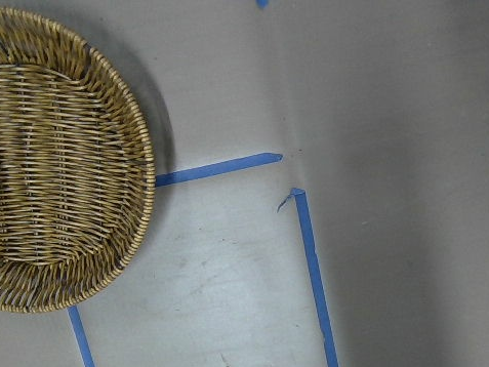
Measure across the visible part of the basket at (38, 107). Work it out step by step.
Physical size ≈ 23.5 cm
Edge pixels: (49, 21), (49, 311)
Size in the image = 311 − 21 = 290 px
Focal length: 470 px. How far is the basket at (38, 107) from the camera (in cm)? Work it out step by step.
Distance = focal length × physical size / size in the image = 470 × 23.5 / 290 = 38.1 cm
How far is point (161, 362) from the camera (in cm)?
45.8
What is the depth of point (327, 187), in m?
0.41
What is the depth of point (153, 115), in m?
0.41
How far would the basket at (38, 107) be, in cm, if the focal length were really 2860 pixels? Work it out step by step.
Distance = focal length × physical size / size in the image = 2860 × 23.5 / 290 = 231.8 cm
